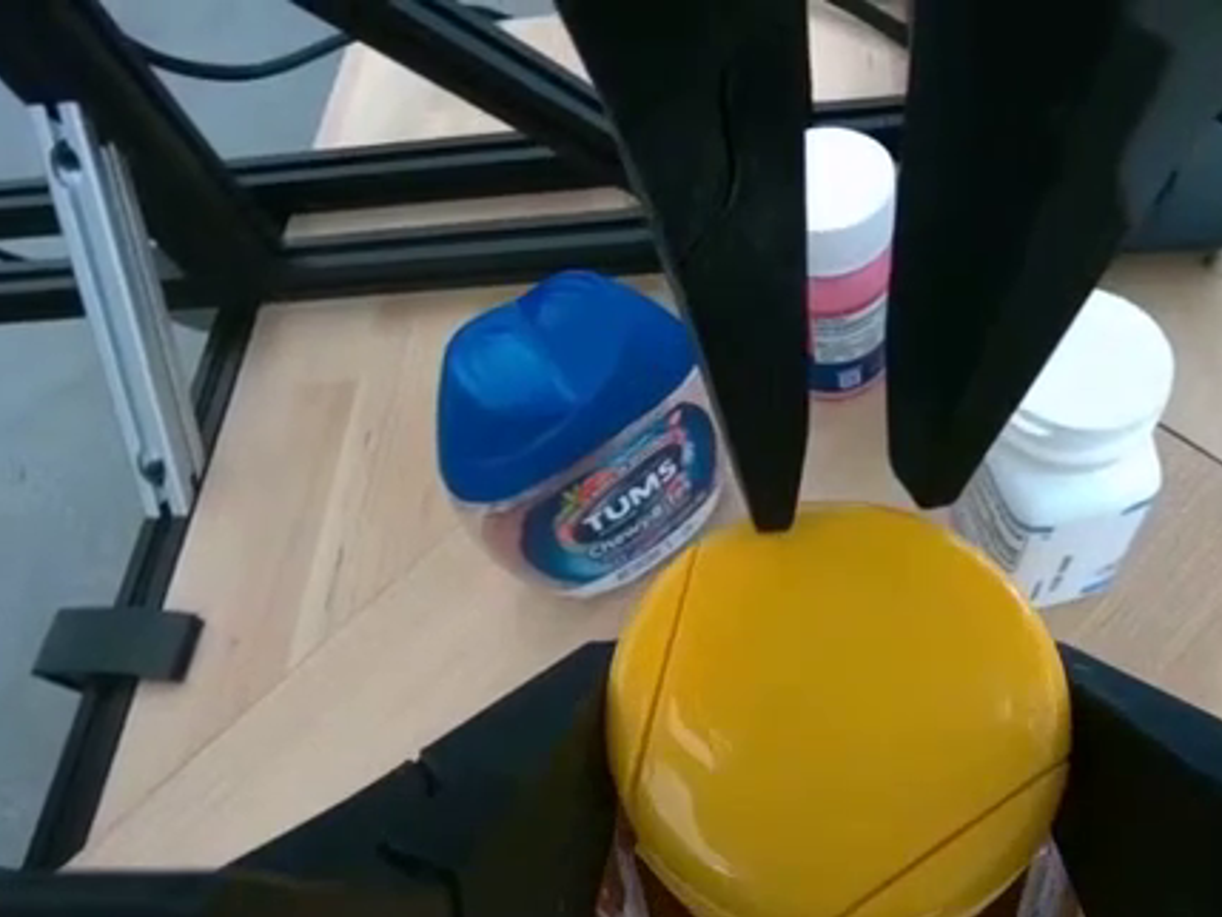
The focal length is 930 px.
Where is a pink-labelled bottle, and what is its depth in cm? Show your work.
Pixel: (847, 158)
Edge pixels: (851, 132), (851, 391)
Apparent span = 391 - 132 = 259 px
Physical span ≈ 7.6 cm
Depth = focal length × physical span / apparent span = 930 × 7.6 / 259 = 27.3 cm
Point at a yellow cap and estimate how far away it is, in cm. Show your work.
Pixel: (841, 713)
Edge pixels: (611, 736), (1066, 736)
Apparent span = 1066 - 611 = 455 px
Physical span ≈ 4.4 cm
Depth = focal length × physical span / apparent span = 930 × 4.4 / 455 = 9.0 cm
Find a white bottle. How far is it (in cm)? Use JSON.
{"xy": [1049, 511], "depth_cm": 21.0}
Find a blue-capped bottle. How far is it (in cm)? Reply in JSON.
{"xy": [573, 417], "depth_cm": 21.2}
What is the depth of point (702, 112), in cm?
6.4
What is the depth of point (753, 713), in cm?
8.6
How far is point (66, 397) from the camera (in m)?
0.438
